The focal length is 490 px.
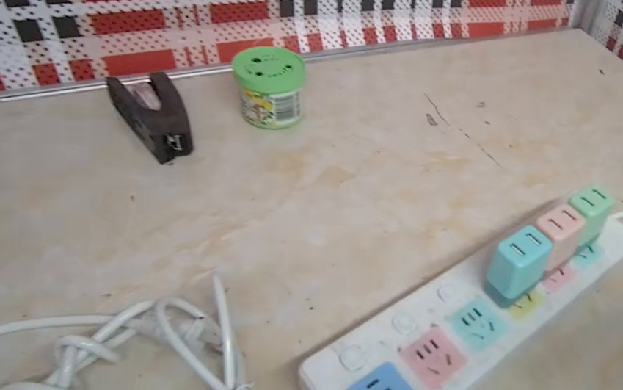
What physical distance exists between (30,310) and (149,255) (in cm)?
7.5

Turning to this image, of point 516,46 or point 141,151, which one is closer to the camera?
point 141,151

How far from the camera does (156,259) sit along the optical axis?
0.434m

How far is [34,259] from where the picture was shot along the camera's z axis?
0.440m

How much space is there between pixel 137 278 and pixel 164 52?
1.077 feet

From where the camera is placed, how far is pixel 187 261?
1.412 feet

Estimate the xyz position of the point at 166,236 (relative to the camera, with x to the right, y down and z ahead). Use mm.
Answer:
(-106, 32, 452)

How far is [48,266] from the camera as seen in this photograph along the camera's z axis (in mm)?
435

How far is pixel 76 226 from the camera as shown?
0.463 metres

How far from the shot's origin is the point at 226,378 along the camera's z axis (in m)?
0.329

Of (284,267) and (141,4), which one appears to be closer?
(284,267)

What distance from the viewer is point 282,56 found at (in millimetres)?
551

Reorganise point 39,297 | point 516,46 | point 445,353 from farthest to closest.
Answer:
point 516,46, point 39,297, point 445,353

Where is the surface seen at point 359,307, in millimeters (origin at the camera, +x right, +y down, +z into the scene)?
(39, 81, 387)

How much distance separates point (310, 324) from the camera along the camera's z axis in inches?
14.98

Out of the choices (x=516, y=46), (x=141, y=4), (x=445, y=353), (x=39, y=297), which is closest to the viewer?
(x=445, y=353)

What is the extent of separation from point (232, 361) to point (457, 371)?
5.53 inches

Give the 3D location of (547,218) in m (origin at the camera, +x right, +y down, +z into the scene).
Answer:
(0.174, 0.016, 0.339)

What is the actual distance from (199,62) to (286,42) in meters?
0.105

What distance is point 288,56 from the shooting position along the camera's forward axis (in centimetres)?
55.2

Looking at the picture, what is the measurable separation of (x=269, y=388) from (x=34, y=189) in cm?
26.7

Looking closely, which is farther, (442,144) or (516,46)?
(516,46)

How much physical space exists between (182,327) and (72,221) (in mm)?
160
